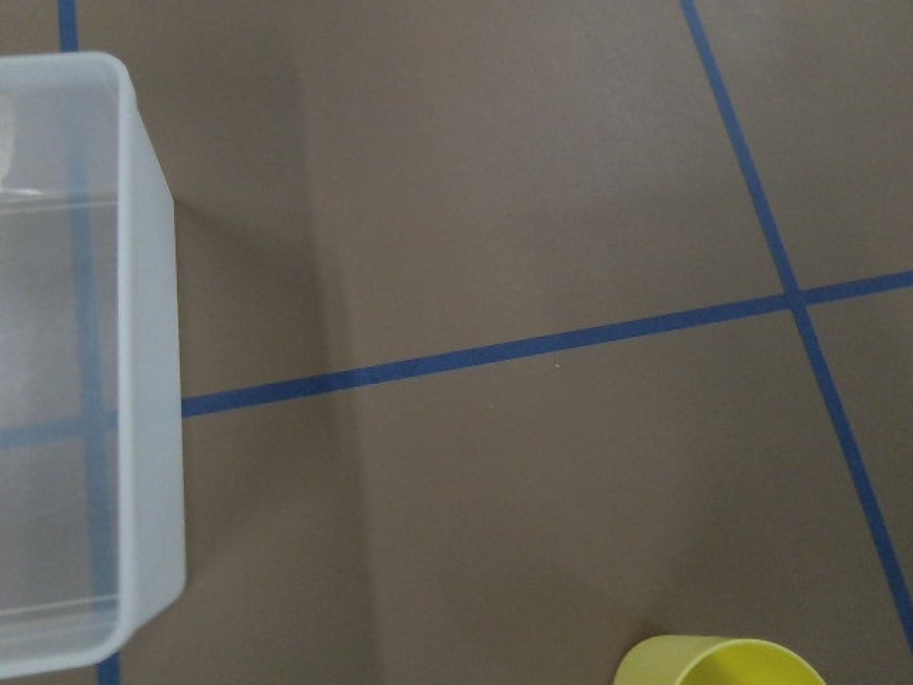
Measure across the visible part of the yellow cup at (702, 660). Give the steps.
True size ≈ 7.3 cm
Endpoints: (622, 660), (803, 660)
Size in the image = 803 - 622 = 181 px
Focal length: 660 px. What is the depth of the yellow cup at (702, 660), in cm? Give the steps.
Depth = focal length · true size / size in the image = 660 · 7.3 / 181 = 26.6 cm
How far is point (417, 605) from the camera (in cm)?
29.1
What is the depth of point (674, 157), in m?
0.36
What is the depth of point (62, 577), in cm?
27.8
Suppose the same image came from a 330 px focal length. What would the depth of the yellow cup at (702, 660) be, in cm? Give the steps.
Depth = focal length · true size / size in the image = 330 · 7.3 / 181 = 13.3 cm
